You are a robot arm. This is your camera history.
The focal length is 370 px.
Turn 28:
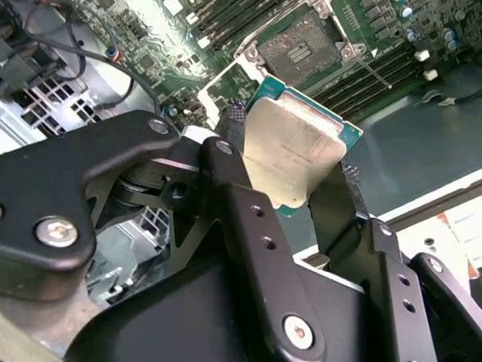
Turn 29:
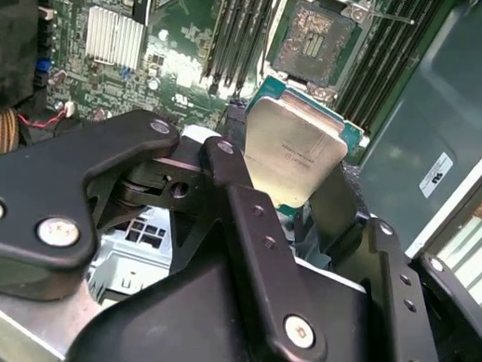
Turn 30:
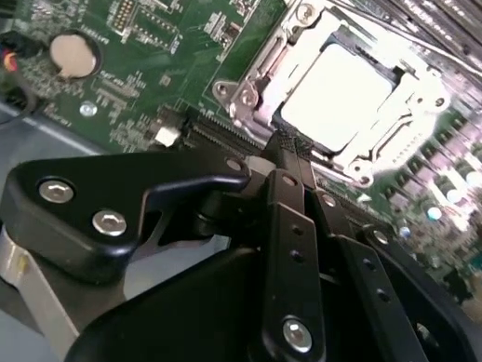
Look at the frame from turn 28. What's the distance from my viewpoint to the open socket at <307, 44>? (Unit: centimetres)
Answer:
The camera is 32.5 cm from the open socket at <307, 44>.
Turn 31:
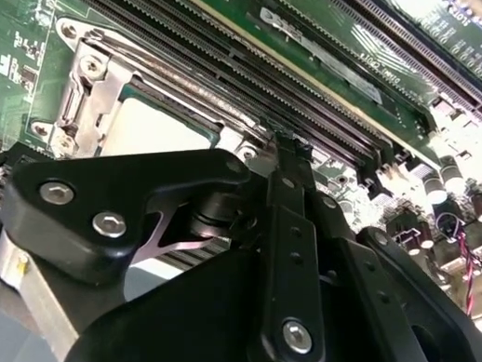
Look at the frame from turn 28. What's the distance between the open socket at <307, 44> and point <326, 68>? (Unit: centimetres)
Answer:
Around 2.7 cm.
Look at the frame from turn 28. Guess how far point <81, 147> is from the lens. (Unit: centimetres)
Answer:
I'd estimate 8.4 cm.
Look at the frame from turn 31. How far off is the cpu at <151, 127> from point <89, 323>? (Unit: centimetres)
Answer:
About 9.9 cm apart.
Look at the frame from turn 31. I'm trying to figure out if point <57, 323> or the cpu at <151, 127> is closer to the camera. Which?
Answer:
point <57, 323>
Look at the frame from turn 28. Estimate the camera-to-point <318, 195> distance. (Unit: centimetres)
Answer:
About 15.4 cm from the camera.
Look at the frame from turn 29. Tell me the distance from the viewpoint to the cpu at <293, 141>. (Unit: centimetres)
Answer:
The cpu at <293, 141> sits about 14.3 cm away.
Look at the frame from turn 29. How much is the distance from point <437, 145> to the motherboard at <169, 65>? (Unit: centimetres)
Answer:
Around 22.7 cm, point to point.
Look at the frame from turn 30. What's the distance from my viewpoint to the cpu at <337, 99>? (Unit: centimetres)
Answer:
17.4 cm from the camera.
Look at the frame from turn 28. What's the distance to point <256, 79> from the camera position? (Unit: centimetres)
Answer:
Roughly 33.6 cm from the viewpoint.
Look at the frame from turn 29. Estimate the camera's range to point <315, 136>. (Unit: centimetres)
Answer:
14.1 cm, roughly.
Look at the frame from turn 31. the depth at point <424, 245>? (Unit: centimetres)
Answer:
17.3 cm or so.
